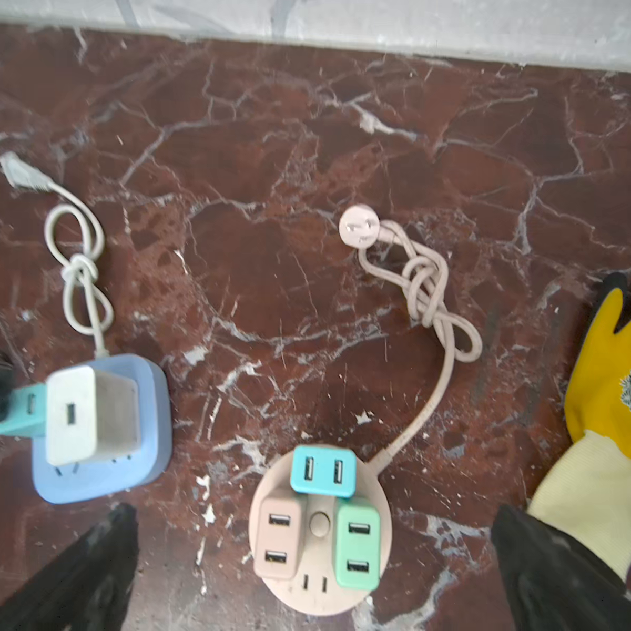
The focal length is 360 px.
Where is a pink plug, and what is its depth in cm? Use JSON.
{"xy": [277, 539], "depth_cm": 21.0}
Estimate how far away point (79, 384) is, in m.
0.231
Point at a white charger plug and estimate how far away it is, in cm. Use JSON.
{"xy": [75, 416], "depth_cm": 22.6}
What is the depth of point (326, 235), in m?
0.352
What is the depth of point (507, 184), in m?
0.359
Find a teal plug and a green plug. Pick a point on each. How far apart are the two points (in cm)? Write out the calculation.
Teal plug: at (322, 469), depth ≈ 22.0 cm
Green plug: at (358, 546), depth ≈ 20.7 cm
Difference in the image plane ≈ 4.2 cm
Depth difference = 22.0 - 20.7 = 1.3 cm
Straight-line distance = √(difference in the image plane² + depth difference²) = √(4.2² + 1.3²) = 4.4 cm
